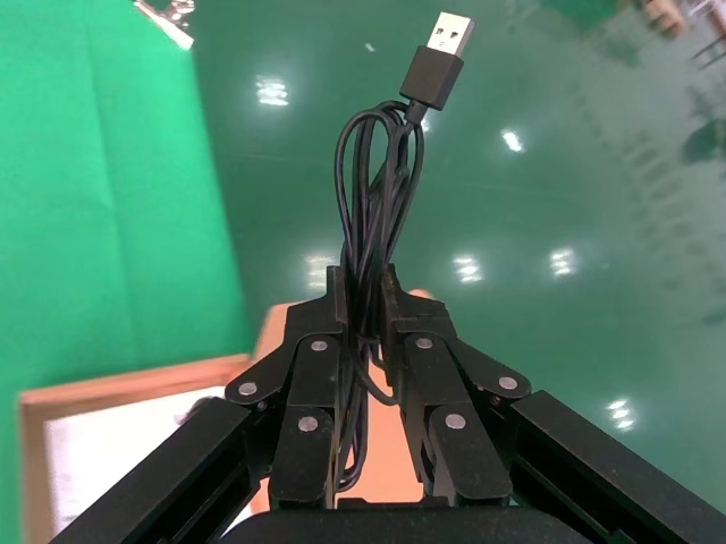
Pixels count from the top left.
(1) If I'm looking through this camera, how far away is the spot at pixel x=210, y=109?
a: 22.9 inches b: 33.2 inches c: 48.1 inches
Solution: a: 22.9 inches
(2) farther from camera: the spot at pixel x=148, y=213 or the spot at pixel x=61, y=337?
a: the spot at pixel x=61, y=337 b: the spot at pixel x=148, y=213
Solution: b: the spot at pixel x=148, y=213
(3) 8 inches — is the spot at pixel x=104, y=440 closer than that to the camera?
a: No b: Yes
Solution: a: No
